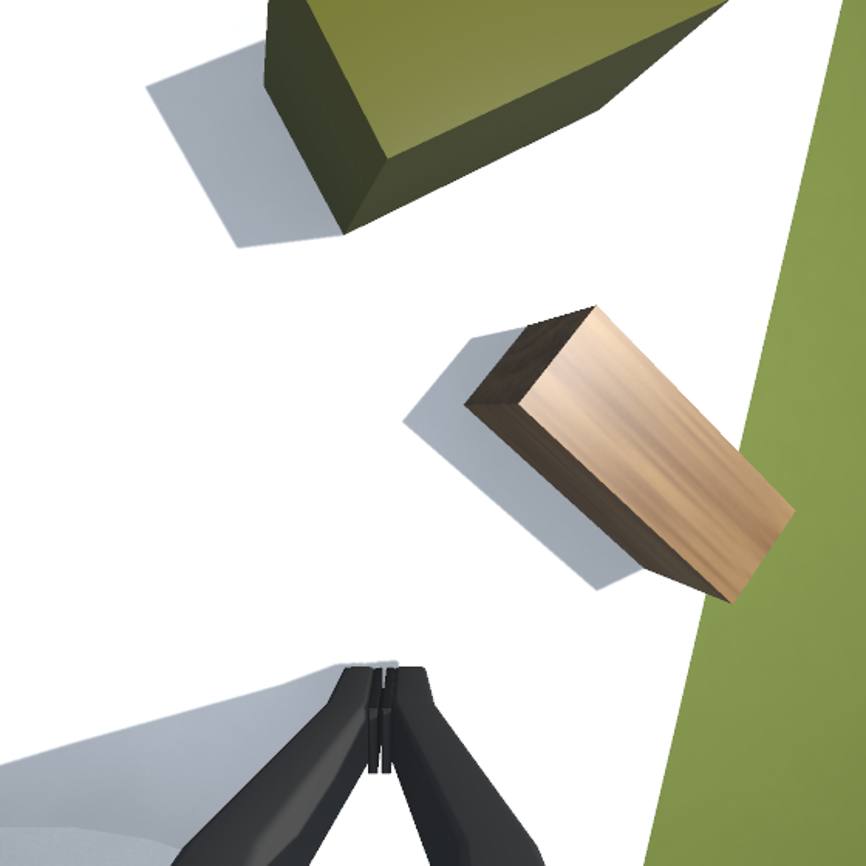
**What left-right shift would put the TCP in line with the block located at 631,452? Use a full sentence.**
Lining my fingers up with the block located at 631,452 takes a sideways move of 0.060 meters to the right.

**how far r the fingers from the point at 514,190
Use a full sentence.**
From the fingertips, the distance to the point at 514,190 comes to 0.143 meters.

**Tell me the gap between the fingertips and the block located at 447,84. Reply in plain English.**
Straight-line range from the fingertips to the block located at 447,84: 0.144 meters.

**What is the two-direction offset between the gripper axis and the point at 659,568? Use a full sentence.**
Lining the jaws up with the point at 659,568 requires a translation of 0.078 meters to the right and 0.029 meters up.

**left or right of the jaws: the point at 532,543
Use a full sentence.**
From the hand's current position, the point at 532,543 is to the right.

